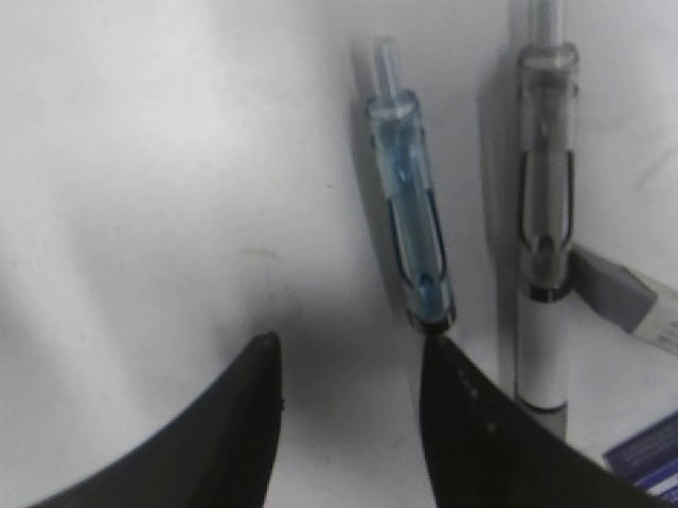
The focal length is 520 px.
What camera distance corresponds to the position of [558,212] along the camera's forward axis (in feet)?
0.36

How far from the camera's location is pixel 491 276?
11.9 cm

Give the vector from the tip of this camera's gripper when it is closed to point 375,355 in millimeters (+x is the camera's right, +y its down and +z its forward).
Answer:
(6, -5, 10)

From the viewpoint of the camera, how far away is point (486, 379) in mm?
97

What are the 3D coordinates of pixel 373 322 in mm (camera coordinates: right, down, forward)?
(8, 21, 126)

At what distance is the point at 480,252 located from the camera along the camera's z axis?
0.12 meters

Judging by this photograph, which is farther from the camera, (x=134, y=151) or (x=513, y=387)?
(x=513, y=387)

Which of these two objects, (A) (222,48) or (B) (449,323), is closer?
(A) (222,48)

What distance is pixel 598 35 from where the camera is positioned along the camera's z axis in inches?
3.95

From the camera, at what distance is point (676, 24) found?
99mm

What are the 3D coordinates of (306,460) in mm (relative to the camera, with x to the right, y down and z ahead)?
(-9, 62, 143)

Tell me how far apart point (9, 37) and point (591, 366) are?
0.15 meters

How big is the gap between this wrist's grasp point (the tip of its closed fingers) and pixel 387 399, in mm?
19

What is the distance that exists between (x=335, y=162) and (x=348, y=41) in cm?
2.4

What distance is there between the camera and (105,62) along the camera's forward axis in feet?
0.34

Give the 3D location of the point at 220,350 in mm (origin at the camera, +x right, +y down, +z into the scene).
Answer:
(-29, 29, 129)

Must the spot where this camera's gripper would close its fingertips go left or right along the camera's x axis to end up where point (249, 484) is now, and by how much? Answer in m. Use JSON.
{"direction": "left", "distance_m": 0.018}

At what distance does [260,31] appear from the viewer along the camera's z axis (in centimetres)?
10.0

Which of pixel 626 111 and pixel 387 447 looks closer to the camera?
pixel 626 111

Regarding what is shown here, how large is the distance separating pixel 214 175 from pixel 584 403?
109mm

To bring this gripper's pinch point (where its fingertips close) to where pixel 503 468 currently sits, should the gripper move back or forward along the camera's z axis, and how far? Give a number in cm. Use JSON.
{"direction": "back", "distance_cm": 5.0}

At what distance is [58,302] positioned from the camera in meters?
0.12

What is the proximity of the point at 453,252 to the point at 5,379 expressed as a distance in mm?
115

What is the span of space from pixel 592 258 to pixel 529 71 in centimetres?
4.3
